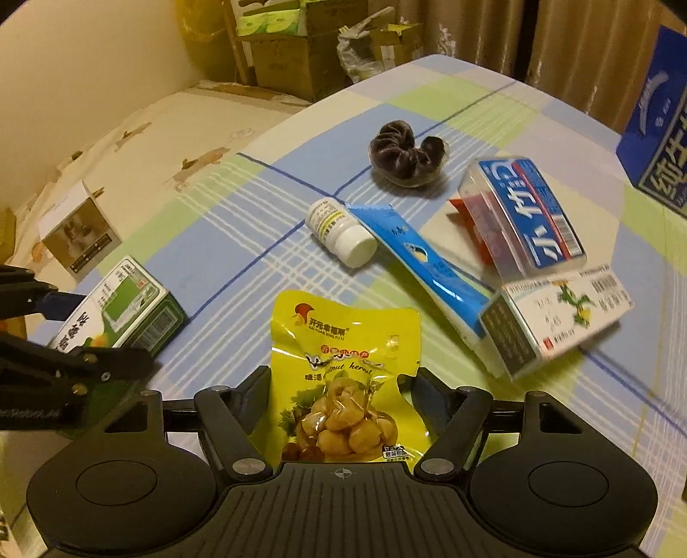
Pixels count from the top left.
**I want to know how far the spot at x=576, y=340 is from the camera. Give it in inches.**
about 4.7 in

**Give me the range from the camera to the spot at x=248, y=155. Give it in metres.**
about 0.279 m

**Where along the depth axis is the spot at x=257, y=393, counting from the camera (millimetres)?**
about 113 mm

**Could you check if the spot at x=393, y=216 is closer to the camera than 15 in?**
yep

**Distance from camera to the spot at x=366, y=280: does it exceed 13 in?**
nope

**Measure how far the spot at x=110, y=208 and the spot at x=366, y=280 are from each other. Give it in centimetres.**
about 87.1 cm

